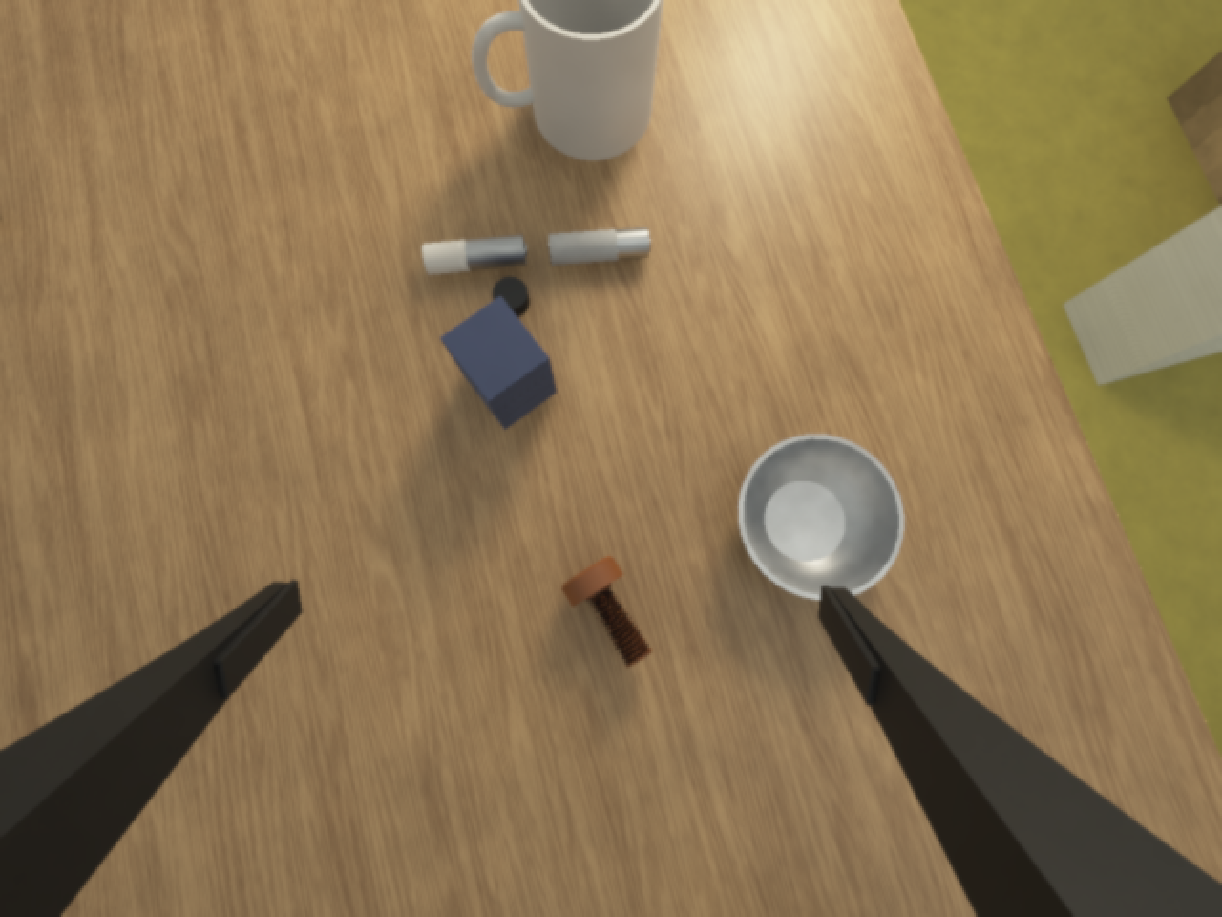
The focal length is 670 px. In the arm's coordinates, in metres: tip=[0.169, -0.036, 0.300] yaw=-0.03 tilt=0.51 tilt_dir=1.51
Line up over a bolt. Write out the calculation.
Bolt: pixel (608, 606)
Where the gripper would land: (586, 594)
Offset right in the image ≈ 0.012 m
Offset up in the image ≈ -0.008 m
Image right, in the arm's axes = (cos(yaw), sin(yaw)) = (cos(-0.03), sin(-0.03)) = (1.000, -0.030)
Image up, in the arm's axes = (-sin(yaw), cos(yaw)) = (0.030, 1.000)
Move = offset right * image right + offset up * image up = 0.012 * (1.000, -0.030) + (-0.008) * (0.030, 1.000) = (0.012, -0.008) m
Goal = tip + move = (0.169, -0.036) + (0.012, -0.008) = (0.181, -0.044) m
Distance to move = sqrt(0.012^2 + (-0.008)^2) = 0.014 m
Lined up already (within 0.02 m)? 0.014 < 0.02, so yes
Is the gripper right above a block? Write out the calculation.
Block: pixel (501, 362)
Where the gripper would land: (586, 594)
Offset right in the image ≈ -0.052 m
Offset up in the image ≈ 0.133 m
Image right, in the arm's axes = (cos(yaw), sin(yaw)) = (cos(-0.03), sin(-0.03)) = (1.000, -0.030)
Image up, in the arm's axes = (-sin(yaw), cos(yaw)) = (0.030, 1.000)
Move = offset right * image right + offset up * image up = -0.052 * (1.000, -0.030) + 0.133 * (0.030, 1.000) = (-0.048, 0.135) m
Goal = tip + move = (0.169, -0.036) + (-0.048, 0.135) = (0.121, 0.099) m
Distance to move = sqrt((-0.048)^2 + 0.135^2) = 0.143 m
Lined up (within 0.02 m)? 0.143 >= 0.02, so no
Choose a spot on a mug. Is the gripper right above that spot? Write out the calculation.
Mug: pixel (581, 71)
Where the gripper would land: (586, 594)
Offset right in the image ≈ -0.008 m
Offset up in the image ≈ 0.318 m
Image right, in the arm's axes = (cos(yaw), sin(yaw)) = (cos(-0.03), sin(-0.03)) = (1.000, -0.030)
Image up, in the arm's axes = (-sin(yaw), cos(yaw)) = (0.030, 1.000)
Move = offset right * image right + offset up * image up = -0.008 * (1.000, -0.030) + 0.318 * (0.030, 1.000) = (0.002, 0.318) m
Goal = tip + move = (0.169, -0.036) + (0.002, 0.318) = (0.171, 0.282) m
Distance to move = sqrt(0.002^2 + 0.318^2) = 0.318 m
Lined up (within 0.02 m)? 0.318 >= 0.02, so no
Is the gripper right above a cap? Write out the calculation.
Cap: pixel (512, 295)
Where the gripper would land: (586, 594)
Offset right in the image ≈ -0.055 m
Offset up in the image ≈ 0.201 m
Image right, in the arm's axes = (cos(yaw), sin(yaw)) = (cos(-0.03), sin(-0.03)) = (1.000, -0.030)
Image up, in the arm's axes = (-sin(yaw), cos(yaw)) = (0.030, 1.000)
Move = offset right * image right + offset up * image up = -0.055 * (1.000, -0.030) + 0.201 * (0.030, 1.000) = (-0.049, 0.203) m
Goal = tip + move = (0.169, -0.036) + (-0.049, 0.203) = (0.120, 0.167) m
Distance to move = sqrt((-0.049)^2 + 0.203^2) = 0.209 m
Lined up (within 0.02 m)? 0.209 >= 0.02, so no
